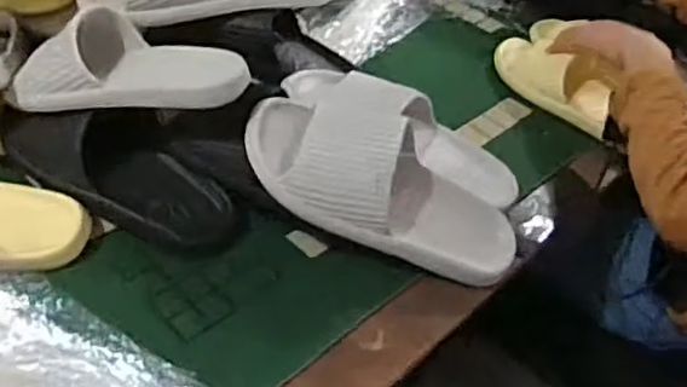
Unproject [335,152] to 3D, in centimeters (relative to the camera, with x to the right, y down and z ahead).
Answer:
(-0.8, -3.9, 69.3)

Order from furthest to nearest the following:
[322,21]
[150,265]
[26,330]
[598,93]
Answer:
[322,21]
[598,93]
[150,265]
[26,330]

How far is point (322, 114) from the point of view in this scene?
0.721m

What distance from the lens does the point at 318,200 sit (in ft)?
2.282

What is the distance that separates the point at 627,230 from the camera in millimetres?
980

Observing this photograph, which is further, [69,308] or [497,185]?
[497,185]

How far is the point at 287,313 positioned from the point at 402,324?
0.109 m

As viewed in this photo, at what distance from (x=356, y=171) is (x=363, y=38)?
0.409 m

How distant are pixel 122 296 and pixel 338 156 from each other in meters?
0.237

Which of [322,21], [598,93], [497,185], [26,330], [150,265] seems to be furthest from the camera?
[322,21]

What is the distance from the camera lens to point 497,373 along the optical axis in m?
1.189

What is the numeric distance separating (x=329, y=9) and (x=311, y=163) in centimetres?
48.4

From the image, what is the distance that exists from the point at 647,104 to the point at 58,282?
0.624 meters

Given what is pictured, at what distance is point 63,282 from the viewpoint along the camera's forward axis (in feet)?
2.175

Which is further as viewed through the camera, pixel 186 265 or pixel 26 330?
pixel 186 265

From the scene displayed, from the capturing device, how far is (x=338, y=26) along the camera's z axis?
1062mm

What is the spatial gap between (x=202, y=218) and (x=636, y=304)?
2.065ft

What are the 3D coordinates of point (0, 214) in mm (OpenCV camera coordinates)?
(-328, 20, 694)

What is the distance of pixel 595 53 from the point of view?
968 millimetres

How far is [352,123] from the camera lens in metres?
0.718

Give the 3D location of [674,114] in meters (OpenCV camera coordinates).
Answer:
(0.356, -0.085, 0.779)

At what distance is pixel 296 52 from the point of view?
0.916 metres

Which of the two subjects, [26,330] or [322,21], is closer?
[26,330]
